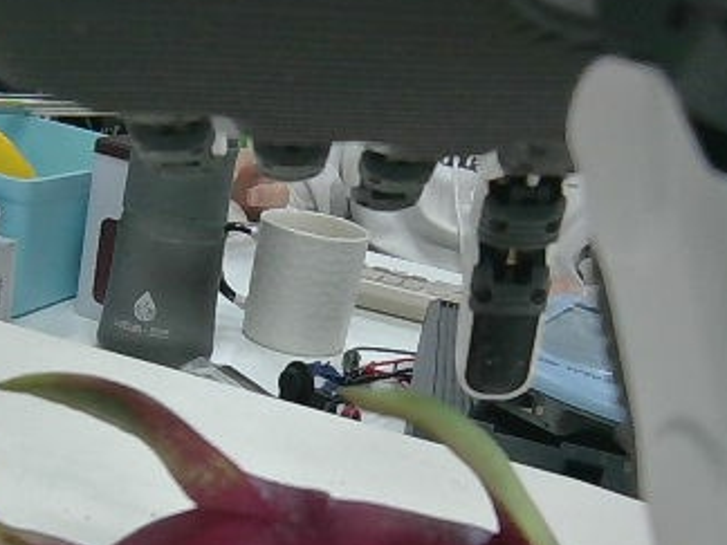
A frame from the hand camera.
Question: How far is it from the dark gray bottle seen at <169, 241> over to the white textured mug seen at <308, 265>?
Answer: 127 millimetres.

